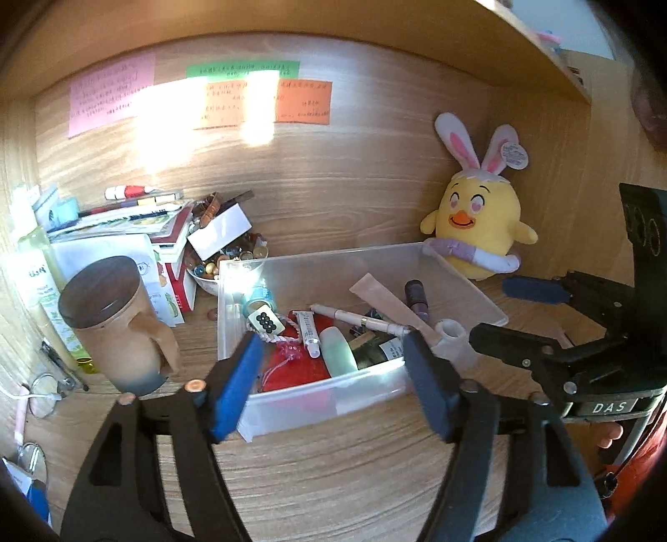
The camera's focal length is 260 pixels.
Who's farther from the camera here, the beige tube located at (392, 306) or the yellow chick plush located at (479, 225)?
the yellow chick plush
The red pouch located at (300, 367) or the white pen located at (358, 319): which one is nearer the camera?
the red pouch
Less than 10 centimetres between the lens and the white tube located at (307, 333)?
no
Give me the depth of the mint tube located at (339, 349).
approx. 21.8 centimetres
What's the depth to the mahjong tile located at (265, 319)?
approx. 25.2 centimetres
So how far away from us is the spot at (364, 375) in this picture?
approx. 15.8 centimetres
